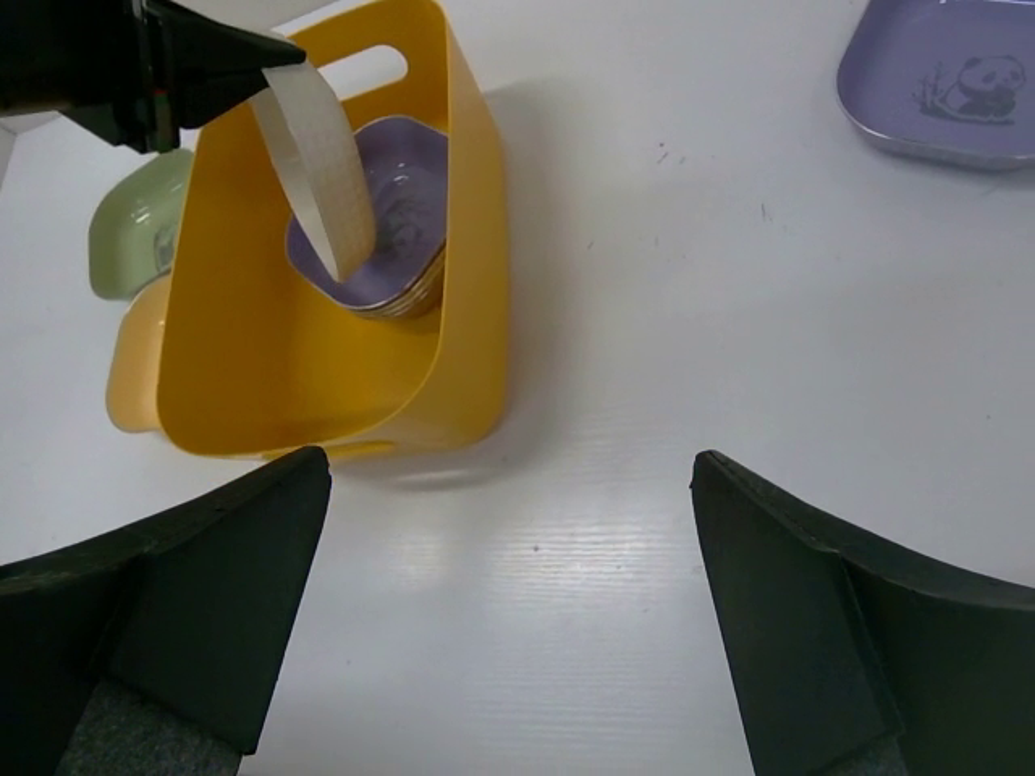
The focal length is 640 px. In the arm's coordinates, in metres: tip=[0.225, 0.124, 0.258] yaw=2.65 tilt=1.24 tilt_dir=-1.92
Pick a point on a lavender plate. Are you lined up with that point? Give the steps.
Lavender plate: pixel (397, 212)
Spot straight below the gripper: (693, 551)
Error right in the picture ≈ -0.194 m
Error up in the picture ≈ 0.250 m
Picture right, in the arm's axes = (cos(yaw), sin(yaw)) = (cos(2.65), sin(2.65)) = (-0.882, 0.472)
Picture up, in the arm's axes = (-sin(yaw), cos(yaw)) = (-0.472, -0.882)
Move = error right × picture right + error up × picture up = -0.194 × (-0.882, 0.472) + 0.250 × (-0.472, -0.882) = (0.053, -0.312) m
Goal = tip + move = (0.225, 0.124) + (0.053, -0.312) = (0.278, -0.188) m
Length of the move = √(0.053² + (-0.312)²) = 0.316 m
Lined up (within 0.02 m)? 0.316 ≥ 0.02, so no
